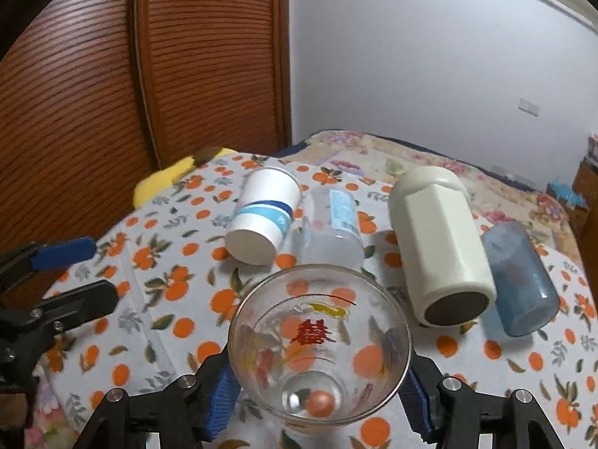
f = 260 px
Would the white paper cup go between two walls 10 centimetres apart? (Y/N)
Y
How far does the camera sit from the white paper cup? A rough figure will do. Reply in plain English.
The white paper cup is at a depth of 24 centimetres.
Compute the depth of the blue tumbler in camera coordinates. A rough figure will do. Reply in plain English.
The blue tumbler has a depth from the camera of 17 centimetres.
